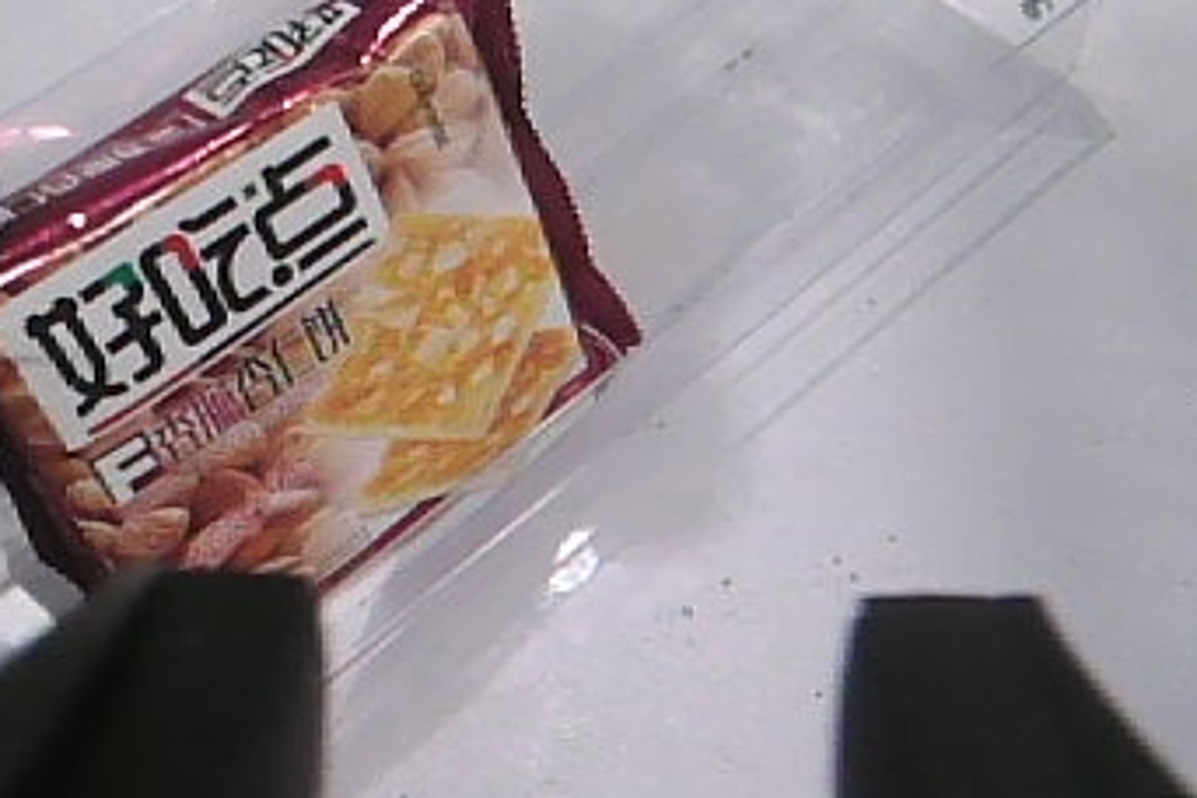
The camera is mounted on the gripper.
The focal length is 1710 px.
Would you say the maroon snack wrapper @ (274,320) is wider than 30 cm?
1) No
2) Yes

1)

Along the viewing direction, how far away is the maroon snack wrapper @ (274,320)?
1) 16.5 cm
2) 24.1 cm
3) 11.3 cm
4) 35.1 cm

4)

